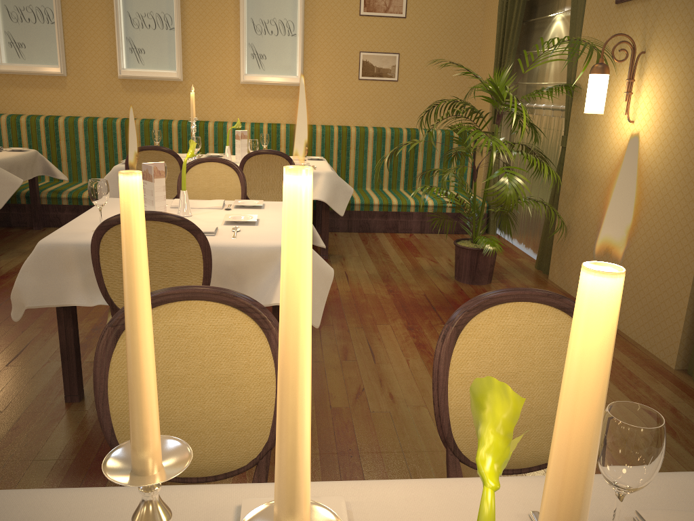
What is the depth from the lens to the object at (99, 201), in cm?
263.1
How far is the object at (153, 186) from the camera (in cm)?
287.7
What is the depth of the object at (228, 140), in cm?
535.5
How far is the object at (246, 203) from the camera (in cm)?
335.0
